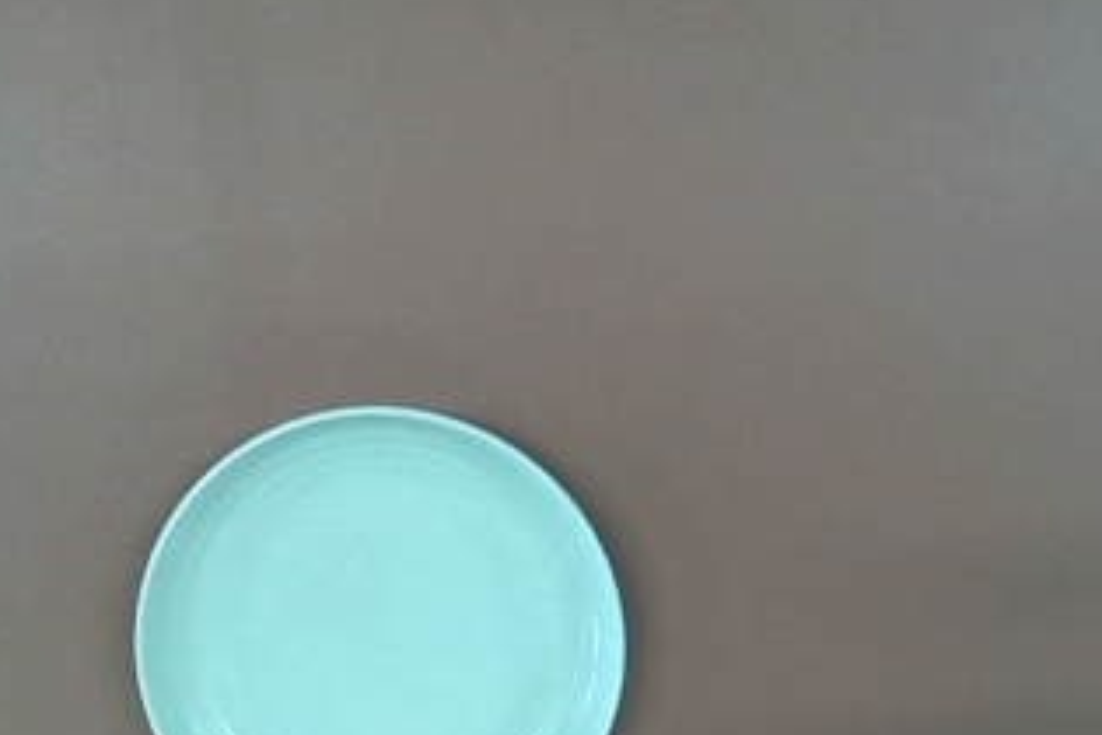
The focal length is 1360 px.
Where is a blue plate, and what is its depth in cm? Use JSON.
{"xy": [383, 628], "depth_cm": 56.5}
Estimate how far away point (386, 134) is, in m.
0.535
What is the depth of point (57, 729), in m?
0.582
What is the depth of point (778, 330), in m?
0.546
